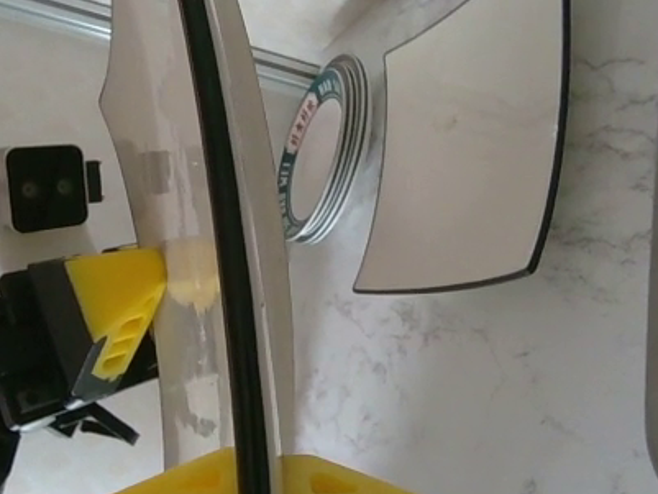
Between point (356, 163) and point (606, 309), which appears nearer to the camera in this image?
point (606, 309)

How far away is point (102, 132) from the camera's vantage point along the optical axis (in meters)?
0.79

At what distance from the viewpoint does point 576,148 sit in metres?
0.37

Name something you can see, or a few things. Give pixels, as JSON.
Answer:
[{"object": "round plate", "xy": [324, 150]}]

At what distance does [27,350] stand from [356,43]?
0.56 m

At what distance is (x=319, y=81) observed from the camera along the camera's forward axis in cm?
69.9

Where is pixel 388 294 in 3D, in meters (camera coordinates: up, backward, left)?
(-0.036, -0.501, -0.044)

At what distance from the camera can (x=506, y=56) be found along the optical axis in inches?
17.23

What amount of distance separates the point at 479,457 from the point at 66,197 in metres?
0.28

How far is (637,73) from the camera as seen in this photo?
33.9 centimetres

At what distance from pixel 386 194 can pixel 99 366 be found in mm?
339

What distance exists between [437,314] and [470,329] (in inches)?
1.63

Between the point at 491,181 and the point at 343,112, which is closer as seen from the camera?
the point at 491,181

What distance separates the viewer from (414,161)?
52.1 centimetres

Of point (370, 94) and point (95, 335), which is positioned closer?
point (95, 335)

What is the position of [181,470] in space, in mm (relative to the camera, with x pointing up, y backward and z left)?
(-29, -82, 19)

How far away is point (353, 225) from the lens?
25.14 inches

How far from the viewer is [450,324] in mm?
449
